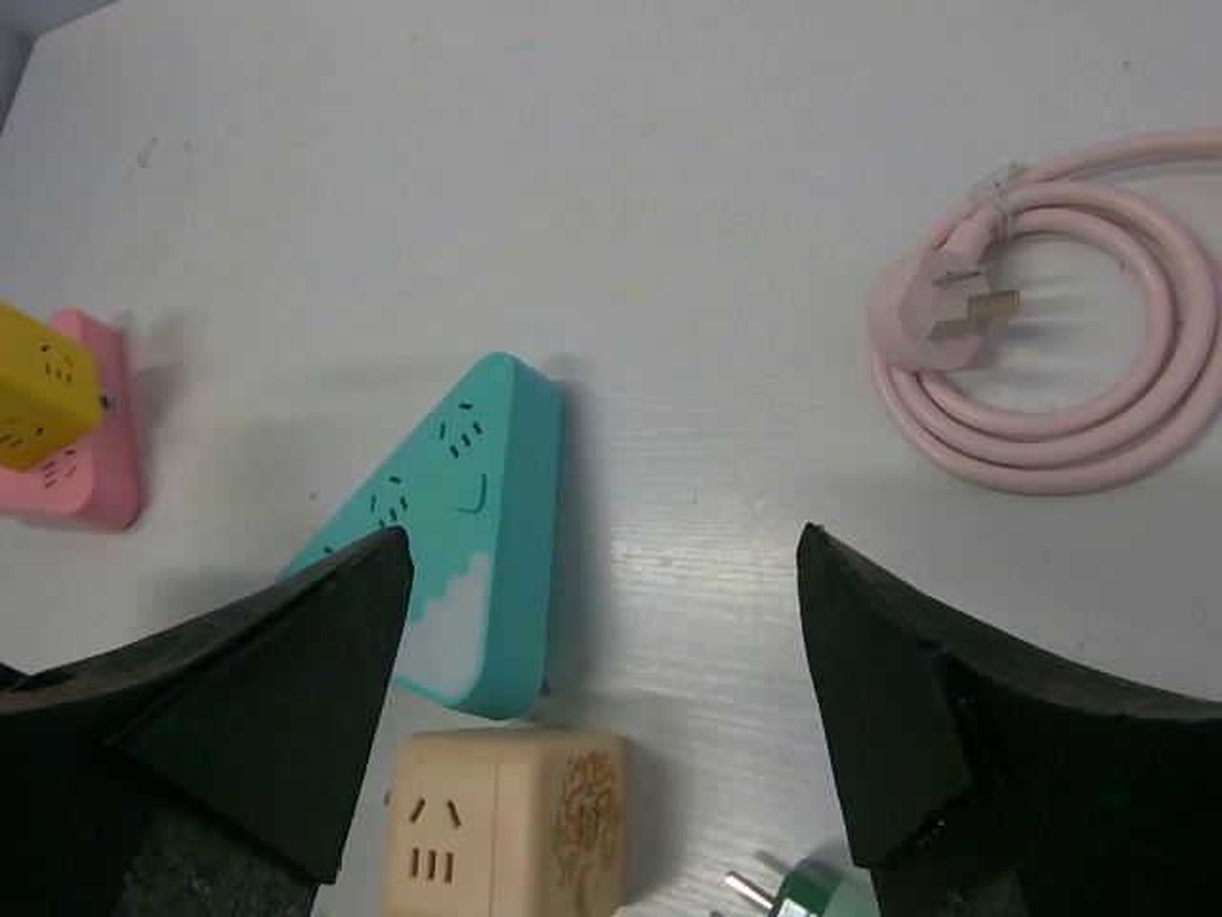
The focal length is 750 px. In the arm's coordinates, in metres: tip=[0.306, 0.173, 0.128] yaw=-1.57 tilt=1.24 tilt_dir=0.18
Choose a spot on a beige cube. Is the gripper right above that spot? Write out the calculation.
Beige cube: pixel (506, 816)
Going straight down, the gripper lands at: (777, 612)
Error right in the image ≈ -0.064 m
Error up in the image ≈ -0.060 m
Image right, in the arm's axes = (cos(yaw), sin(yaw)) = (cos(-1.57), sin(-1.57)) = (0.001, -1.000)
Image up, in the arm's axes = (-sin(yaw), cos(yaw)) = (1.000, 0.001)
Move = error right * image right + error up * image up = -0.064 * (0.001, -1.000) + (-0.060) * (1.000, 0.001) = (-0.060, 0.064) m
Target = tip + move = (0.306, 0.173) + (-0.060, 0.064) = (0.246, 0.237) m
Length of the move = sqrt((-0.060)^2 + 0.064^2) = 0.088 m
Lined up (within 0.02 m)? 0.088 >= 0.02, so no
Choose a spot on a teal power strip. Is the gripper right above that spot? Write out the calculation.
Teal power strip: pixel (468, 482)
Going straight down, the gripper lands at: (777, 612)
Error right in the image ≈ -0.100 m
Error up in the image ≈ 0.047 m
Image right, in the arm's axes = (cos(yaw), sin(yaw)) = (cos(-1.57), sin(-1.57)) = (0.001, -1.000)
Image up, in the arm's axes = (-sin(yaw), cos(yaw)) = (1.000, 0.001)
Move = error right * image right + error up * image up = -0.100 * (0.001, -1.000) + 0.047 * (1.000, 0.001) = (0.047, 0.100) m
Target = tip + move = (0.306, 0.173) + (0.047, 0.100) = (0.353, 0.273) m
Length of the move = sqrt(0.047^2 + 0.100^2) = 0.110 m
Lined up (within 0.02 m)? 0.110 >= 0.02, so no
